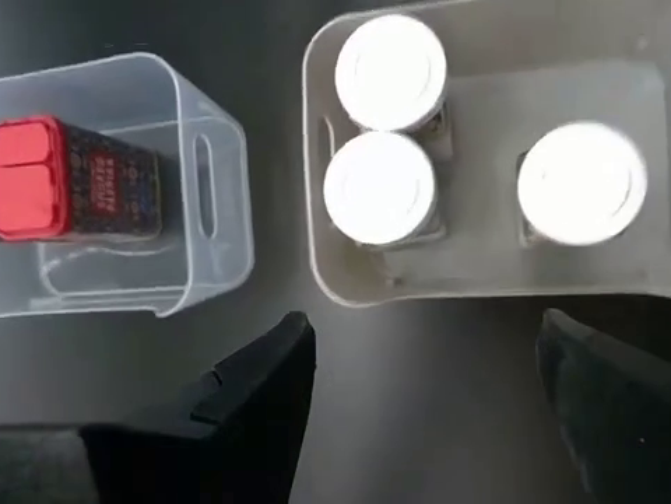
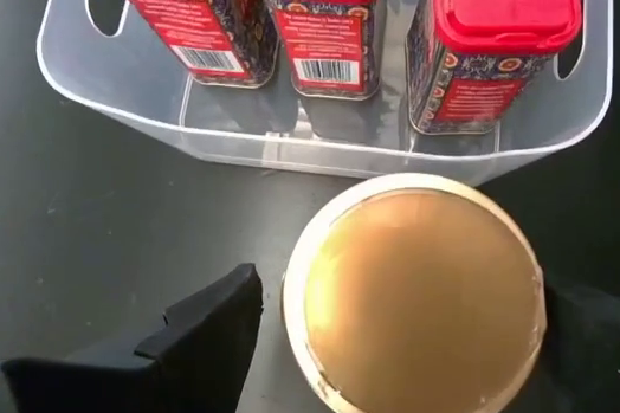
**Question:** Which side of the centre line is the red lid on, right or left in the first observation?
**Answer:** left

